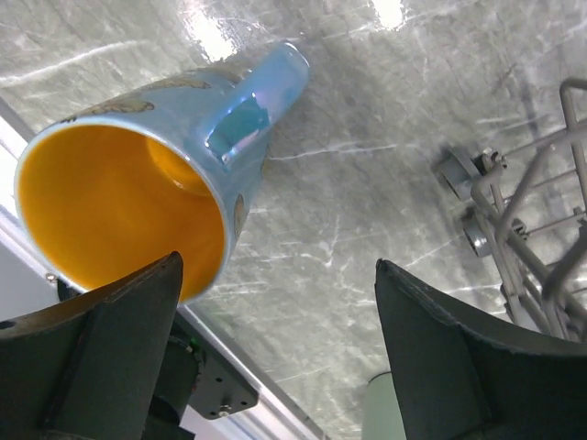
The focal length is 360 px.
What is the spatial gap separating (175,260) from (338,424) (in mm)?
326

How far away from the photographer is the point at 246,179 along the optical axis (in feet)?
0.51

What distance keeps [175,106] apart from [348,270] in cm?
18.7

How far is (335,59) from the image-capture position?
0.679ft

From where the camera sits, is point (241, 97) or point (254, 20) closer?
point (241, 97)

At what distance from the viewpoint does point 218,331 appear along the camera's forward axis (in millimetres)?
324

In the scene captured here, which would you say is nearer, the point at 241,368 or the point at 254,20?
the point at 254,20

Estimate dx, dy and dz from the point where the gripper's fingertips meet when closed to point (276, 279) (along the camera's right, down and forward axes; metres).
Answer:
(-0.007, 0.028, 0.140)

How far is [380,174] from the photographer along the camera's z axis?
239mm

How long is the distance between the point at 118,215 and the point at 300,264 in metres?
0.14

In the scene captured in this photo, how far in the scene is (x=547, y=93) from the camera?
0.21m

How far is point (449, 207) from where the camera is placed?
0.25 m

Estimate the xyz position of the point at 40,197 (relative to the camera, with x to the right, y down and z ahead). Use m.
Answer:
(-0.098, -0.010, 0.138)

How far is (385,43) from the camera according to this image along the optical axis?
0.20m

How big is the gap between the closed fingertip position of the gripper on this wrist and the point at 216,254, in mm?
29

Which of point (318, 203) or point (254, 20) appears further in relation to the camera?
point (318, 203)

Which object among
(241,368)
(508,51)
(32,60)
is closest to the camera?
(508,51)

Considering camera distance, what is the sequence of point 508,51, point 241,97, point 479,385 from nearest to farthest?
point 479,385, point 241,97, point 508,51

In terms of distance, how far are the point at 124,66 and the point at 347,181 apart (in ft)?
0.52

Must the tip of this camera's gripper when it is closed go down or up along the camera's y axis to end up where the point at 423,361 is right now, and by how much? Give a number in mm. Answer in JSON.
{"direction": "down", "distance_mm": 19}

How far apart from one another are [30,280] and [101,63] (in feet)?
0.66

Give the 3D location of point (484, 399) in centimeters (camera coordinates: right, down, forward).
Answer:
(3.5, 3.2, 6.4)

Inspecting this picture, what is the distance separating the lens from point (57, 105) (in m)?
0.23

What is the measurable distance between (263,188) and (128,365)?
0.16 metres

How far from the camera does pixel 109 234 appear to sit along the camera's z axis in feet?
0.56

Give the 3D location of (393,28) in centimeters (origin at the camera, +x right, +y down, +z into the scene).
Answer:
(5.6, -10.7, 19.7)

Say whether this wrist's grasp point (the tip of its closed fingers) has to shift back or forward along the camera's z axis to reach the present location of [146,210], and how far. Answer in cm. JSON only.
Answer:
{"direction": "forward", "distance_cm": 5.2}
